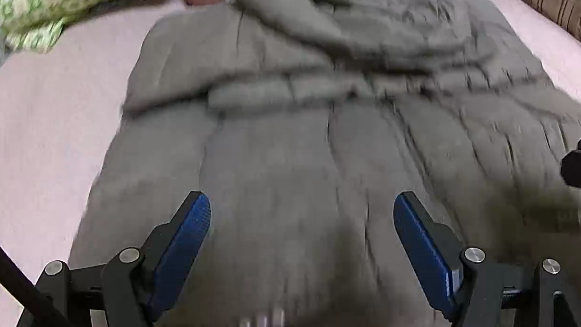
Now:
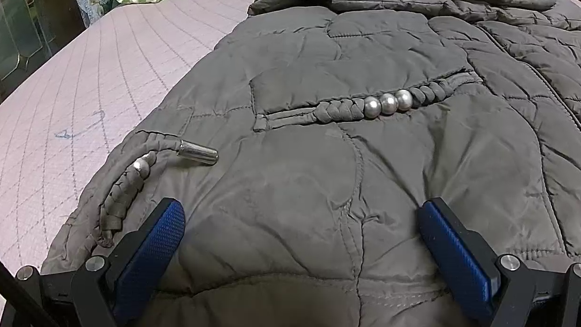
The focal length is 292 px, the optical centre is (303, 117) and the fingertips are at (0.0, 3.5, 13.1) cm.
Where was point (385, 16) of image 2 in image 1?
[270, 136]
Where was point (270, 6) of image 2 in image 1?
[142, 107]
